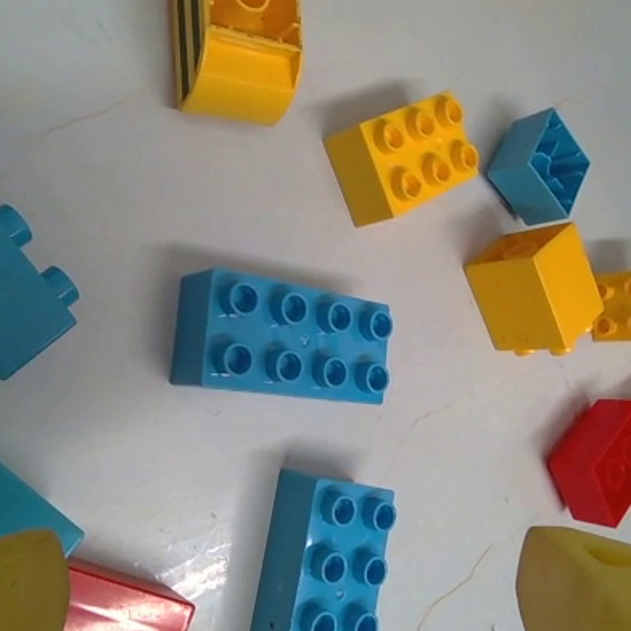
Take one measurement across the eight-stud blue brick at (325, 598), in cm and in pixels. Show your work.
Real size ≈ 3.7 cm
Edges: (257, 585), (377, 609)
Size in pixels = √((377 − 257)² + (609 − 585)²) = 122 px
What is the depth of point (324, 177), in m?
0.21
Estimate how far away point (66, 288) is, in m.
0.14
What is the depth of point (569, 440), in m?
0.27
